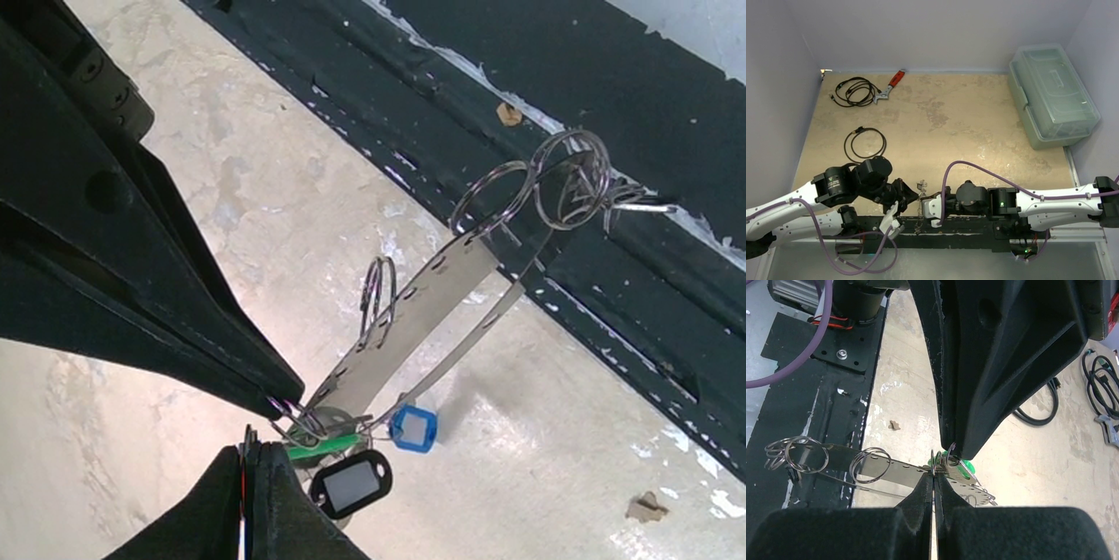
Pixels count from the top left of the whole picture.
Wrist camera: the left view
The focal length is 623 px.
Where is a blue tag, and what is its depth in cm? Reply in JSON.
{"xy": [412, 427], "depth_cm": 33.5}
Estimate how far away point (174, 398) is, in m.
0.47
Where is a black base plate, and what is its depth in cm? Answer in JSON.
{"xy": [708, 276], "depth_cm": 24.3}
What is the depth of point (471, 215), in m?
0.30
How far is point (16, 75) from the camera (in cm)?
8.7
